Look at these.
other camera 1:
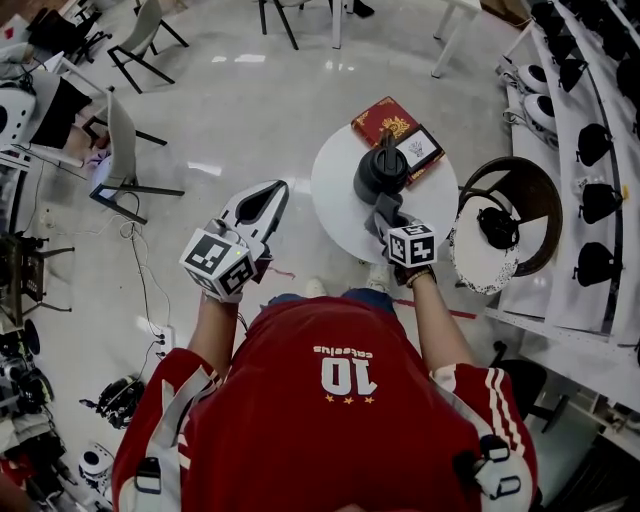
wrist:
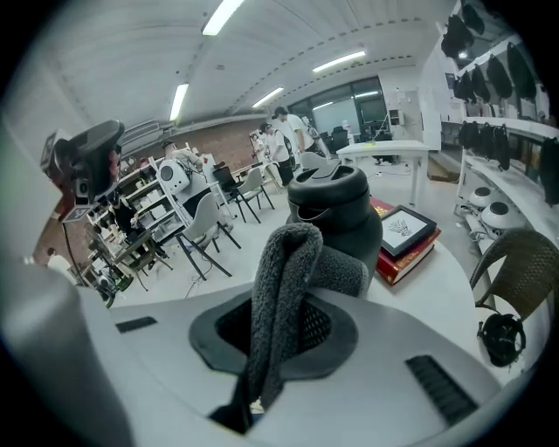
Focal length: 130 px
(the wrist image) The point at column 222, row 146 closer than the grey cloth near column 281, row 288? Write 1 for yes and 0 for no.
0
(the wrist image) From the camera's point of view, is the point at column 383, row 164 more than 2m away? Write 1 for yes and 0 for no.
1
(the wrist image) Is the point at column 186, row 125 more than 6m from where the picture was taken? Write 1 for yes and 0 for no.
0
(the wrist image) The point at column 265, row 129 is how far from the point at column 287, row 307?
Close to 3.07m.
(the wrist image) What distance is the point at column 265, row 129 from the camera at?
Somewhere near 2.44m.
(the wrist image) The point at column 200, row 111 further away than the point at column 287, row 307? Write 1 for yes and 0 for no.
1
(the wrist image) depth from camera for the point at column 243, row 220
Looks like 2.35m.
